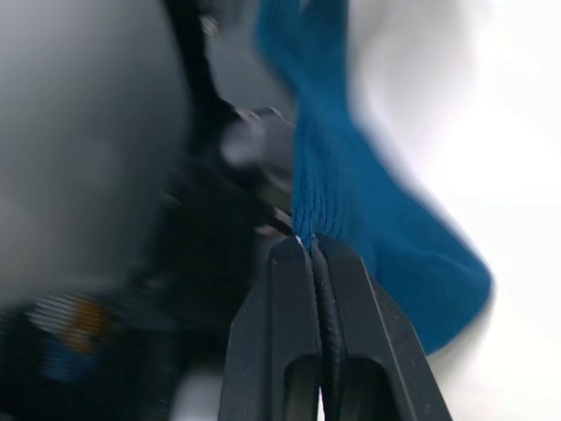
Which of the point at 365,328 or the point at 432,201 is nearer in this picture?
the point at 365,328

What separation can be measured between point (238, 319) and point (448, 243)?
4.65 inches

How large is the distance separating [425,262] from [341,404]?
0.319ft

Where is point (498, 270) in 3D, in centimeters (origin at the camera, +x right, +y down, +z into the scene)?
(8.9, 2.4, 14.6)

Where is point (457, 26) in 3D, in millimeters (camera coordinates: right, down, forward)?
(105, -110, 211)

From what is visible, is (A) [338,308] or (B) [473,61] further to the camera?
(B) [473,61]

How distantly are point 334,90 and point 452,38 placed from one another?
77 millimetres

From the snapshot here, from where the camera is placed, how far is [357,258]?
0.076m

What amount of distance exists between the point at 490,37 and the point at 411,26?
4.7 cm

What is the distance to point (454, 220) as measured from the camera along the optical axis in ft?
0.525

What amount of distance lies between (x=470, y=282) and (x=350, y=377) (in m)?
0.106

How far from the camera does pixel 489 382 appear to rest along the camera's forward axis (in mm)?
130

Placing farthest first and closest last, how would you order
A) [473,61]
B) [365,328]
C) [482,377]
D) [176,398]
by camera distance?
[176,398] > [473,61] > [482,377] > [365,328]

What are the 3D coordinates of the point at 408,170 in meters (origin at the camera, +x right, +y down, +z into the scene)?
(0.063, -0.020, 0.176)

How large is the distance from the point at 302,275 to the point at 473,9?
225 millimetres

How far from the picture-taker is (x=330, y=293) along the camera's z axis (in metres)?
0.067

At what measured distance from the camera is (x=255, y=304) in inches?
2.61

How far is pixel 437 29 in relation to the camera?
0.705ft

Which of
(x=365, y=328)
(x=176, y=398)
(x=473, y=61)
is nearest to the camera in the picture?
(x=365, y=328)

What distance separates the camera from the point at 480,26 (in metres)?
0.206

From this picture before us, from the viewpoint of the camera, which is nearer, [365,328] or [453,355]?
[365,328]

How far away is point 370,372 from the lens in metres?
0.057

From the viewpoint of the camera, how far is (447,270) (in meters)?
0.143
